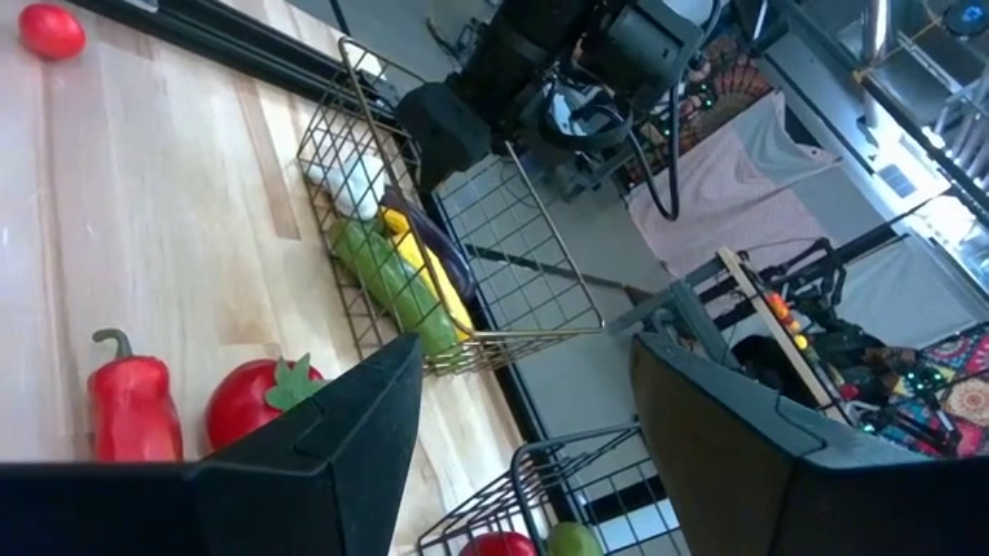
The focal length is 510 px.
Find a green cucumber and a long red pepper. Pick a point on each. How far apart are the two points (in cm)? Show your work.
Green cucumber: at (365, 252), depth ≈ 42.1 cm
Long red pepper: at (132, 406), depth ≈ 23.5 cm
Gap in the image plane ≈ 10.3 cm
Depth gap = 42.1 − 23.5 = 18.6 cm
Straight-line distance = √(gap in the image plane² + depth gap²) = √(10.3² + 18.6²) = 21.3 cm
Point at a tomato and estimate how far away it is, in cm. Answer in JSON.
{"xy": [266, 385], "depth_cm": 26.1}
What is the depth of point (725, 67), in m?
4.08
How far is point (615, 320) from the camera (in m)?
2.98
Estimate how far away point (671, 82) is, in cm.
34.7
